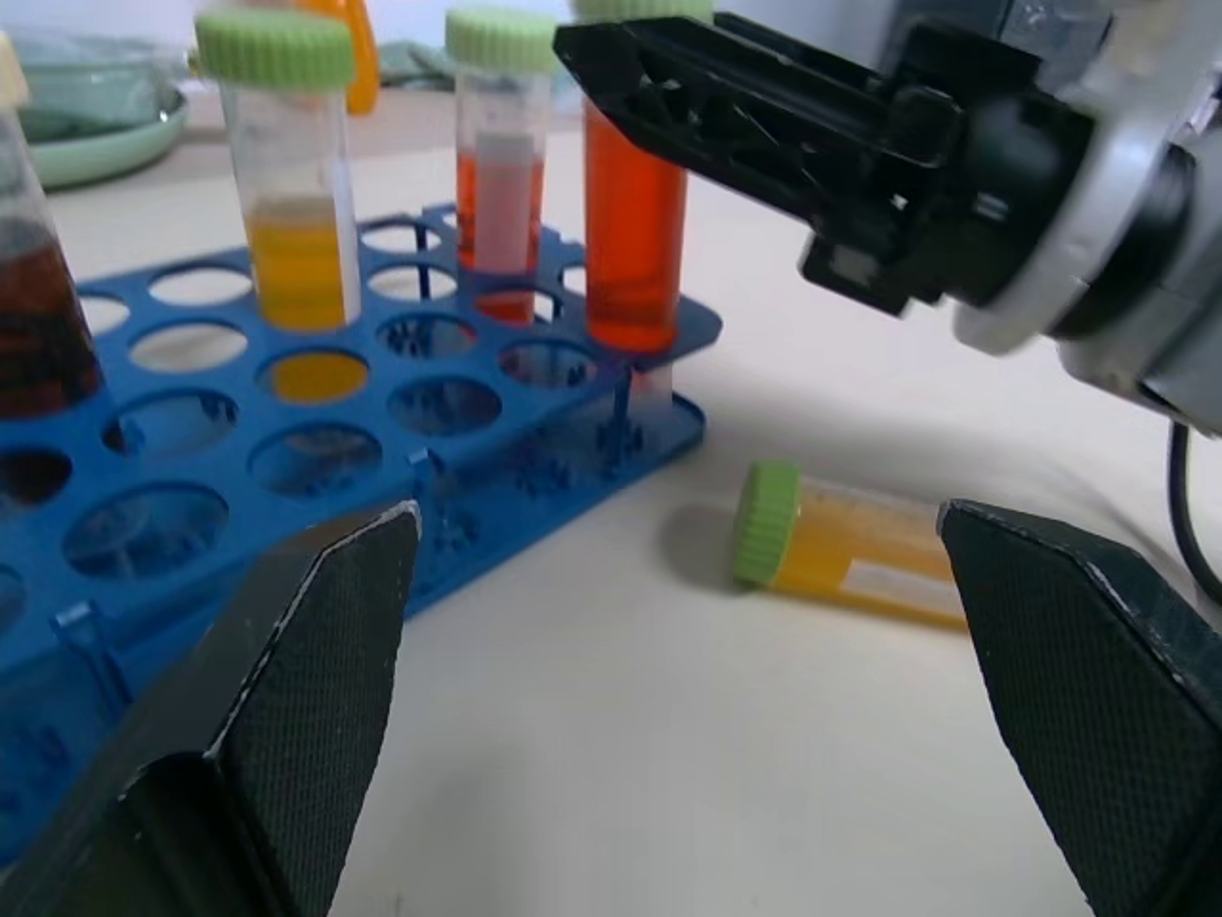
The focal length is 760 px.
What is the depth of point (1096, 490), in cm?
26.1
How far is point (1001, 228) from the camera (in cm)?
15.6
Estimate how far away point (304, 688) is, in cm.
6.7
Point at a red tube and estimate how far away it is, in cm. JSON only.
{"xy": [634, 211], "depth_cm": 20.1}
